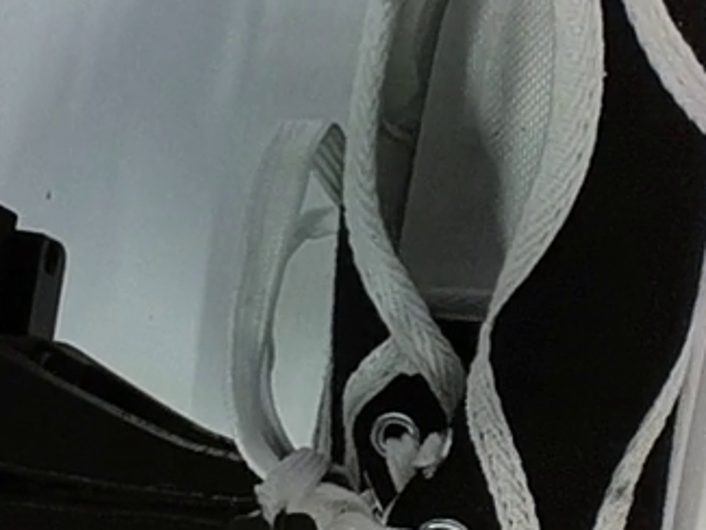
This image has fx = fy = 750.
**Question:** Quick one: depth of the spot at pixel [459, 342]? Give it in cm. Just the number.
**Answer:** 12.7

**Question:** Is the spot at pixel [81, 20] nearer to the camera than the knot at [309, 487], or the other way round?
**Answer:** knot at [309, 487]

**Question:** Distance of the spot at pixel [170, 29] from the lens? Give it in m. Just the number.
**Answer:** 0.270

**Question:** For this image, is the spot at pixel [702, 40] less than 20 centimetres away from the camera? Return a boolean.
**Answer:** True

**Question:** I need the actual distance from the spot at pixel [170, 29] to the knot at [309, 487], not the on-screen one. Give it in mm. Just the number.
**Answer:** 204

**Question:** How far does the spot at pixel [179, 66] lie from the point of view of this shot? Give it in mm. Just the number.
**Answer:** 266

